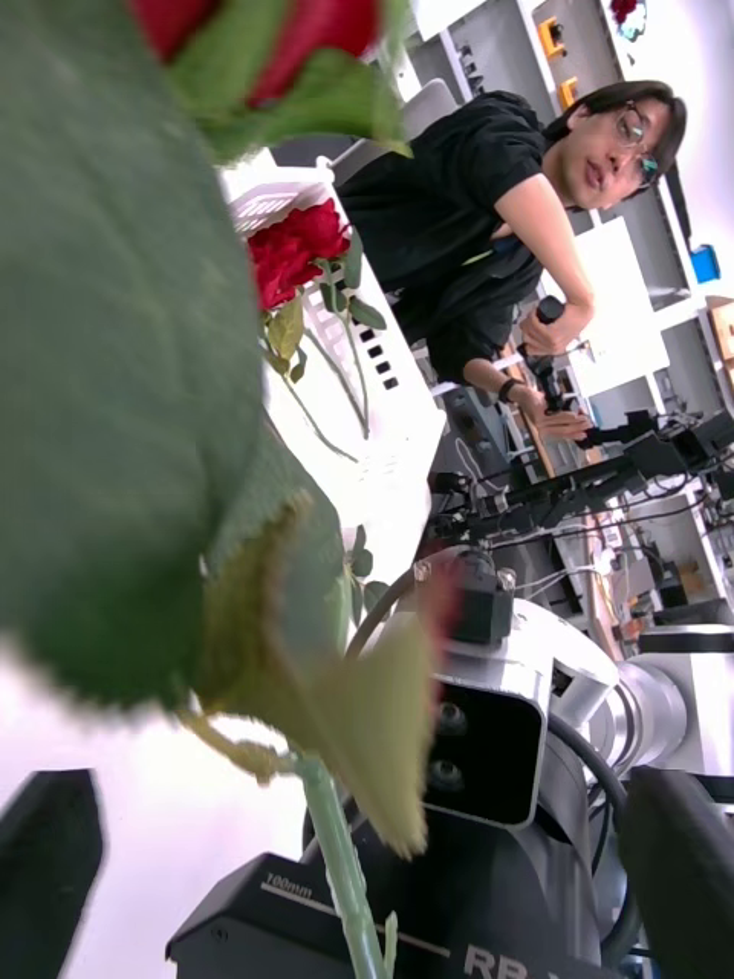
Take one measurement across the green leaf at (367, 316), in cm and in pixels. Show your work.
Real span ≈ 5.7 cm
Edges: (349, 304), (385, 328)
Span in pixels = √((385 - 349)² + (328 - 304)²) = 43 px
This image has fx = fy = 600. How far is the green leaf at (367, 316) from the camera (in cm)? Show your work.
Distance from the camera = focal length × real span / span in pixels = 600 × 5.7 / 43 = 79.5 cm
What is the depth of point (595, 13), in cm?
413.1
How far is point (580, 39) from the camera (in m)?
4.220
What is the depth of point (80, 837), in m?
0.097
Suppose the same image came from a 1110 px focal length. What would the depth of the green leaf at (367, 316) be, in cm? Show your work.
Distance from the camera = focal length × real span / span in pixels = 1110 × 5.7 / 43 = 147.1 cm
